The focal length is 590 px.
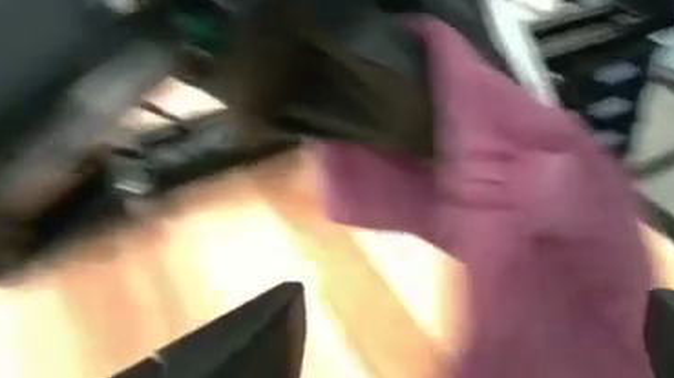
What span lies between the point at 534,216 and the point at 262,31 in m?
0.069

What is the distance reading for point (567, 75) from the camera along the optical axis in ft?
1.923

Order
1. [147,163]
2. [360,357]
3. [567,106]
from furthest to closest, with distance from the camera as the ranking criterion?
[567,106]
[147,163]
[360,357]

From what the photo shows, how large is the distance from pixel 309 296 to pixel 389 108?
25.4 cm

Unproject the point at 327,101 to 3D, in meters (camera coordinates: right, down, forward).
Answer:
(-0.002, -0.022, 0.152)

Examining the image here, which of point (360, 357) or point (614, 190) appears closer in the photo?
point (614, 190)

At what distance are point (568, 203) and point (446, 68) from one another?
0.135ft

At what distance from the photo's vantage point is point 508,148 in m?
0.131

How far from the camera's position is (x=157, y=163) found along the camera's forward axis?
0.478m

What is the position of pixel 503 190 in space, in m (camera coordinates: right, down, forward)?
(0.037, 0.000, 0.128)

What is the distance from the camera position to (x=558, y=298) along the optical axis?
4.83 inches

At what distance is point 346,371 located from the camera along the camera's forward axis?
0.331 m

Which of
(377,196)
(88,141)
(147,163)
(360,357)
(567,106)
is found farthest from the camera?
(567,106)

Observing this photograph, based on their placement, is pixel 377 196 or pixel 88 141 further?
pixel 377 196

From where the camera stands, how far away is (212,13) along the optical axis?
0.127 m

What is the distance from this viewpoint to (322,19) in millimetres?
127

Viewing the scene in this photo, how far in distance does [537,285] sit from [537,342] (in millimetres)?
12

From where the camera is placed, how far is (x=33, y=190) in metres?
0.120

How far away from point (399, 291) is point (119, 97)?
27.3 centimetres

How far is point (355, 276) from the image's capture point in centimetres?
38.8

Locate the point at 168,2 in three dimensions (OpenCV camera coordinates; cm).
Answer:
(-3.4, -3.8, 13.2)

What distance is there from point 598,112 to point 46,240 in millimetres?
607

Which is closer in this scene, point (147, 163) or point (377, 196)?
point (377, 196)
